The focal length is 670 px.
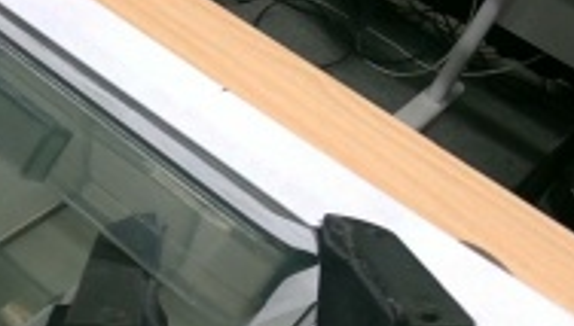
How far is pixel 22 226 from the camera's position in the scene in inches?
8.70

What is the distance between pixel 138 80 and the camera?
0.314m

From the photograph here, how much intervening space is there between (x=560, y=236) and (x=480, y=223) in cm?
4.9

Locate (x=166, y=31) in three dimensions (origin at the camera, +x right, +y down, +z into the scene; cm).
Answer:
(-7.2, -7.7, 39.4)

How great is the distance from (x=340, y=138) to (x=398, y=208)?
0.257 feet

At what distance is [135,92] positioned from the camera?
12.05 inches

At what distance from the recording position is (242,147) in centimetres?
30.2

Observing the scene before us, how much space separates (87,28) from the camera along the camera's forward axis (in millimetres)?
330

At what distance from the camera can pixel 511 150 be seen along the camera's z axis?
1.692 m

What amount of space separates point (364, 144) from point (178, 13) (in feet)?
0.461

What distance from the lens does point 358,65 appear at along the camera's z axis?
1.739 meters

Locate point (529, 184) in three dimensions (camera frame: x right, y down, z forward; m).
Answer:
(0.311, 0.031, 0.924)

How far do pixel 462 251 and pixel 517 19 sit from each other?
1.375 metres

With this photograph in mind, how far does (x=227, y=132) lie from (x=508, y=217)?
0.165 meters

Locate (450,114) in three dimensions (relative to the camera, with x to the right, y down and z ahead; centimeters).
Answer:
(38.8, -11.4, 171.9)

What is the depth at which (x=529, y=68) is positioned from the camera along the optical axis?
6.237ft

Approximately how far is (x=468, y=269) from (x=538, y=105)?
1.728 metres

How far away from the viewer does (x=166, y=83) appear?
1.049ft
